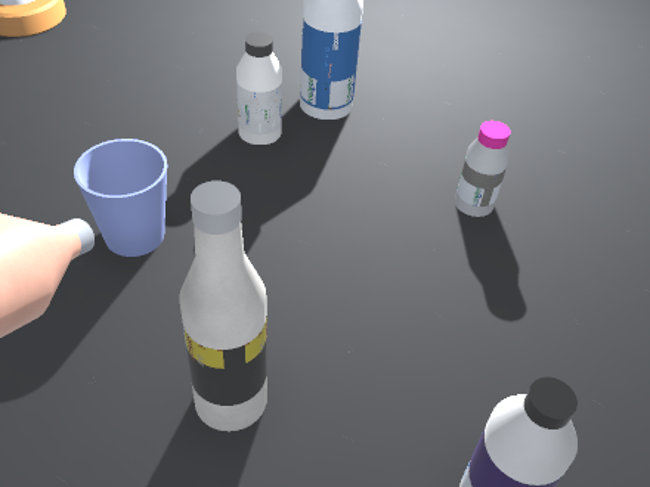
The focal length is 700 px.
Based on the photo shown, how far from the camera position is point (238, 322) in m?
0.470

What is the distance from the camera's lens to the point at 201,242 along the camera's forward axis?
17.08 inches

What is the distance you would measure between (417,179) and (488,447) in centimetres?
39.0

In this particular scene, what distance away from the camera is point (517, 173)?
2.676 ft

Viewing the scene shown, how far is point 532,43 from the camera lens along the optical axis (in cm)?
102.2

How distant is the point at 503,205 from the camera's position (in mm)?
775

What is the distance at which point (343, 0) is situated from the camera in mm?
761

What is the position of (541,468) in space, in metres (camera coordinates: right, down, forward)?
(0.138, 0.144, 0.446)

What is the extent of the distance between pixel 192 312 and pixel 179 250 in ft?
0.797

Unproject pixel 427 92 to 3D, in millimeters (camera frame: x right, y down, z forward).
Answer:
(135, -199, 919)

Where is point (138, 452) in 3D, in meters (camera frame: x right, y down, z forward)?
(-0.147, 0.165, 0.552)

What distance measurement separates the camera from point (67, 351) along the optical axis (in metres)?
0.612

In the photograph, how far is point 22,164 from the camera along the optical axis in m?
0.776

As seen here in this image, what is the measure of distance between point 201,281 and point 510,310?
1.117 feet

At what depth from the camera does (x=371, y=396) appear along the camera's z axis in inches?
23.58
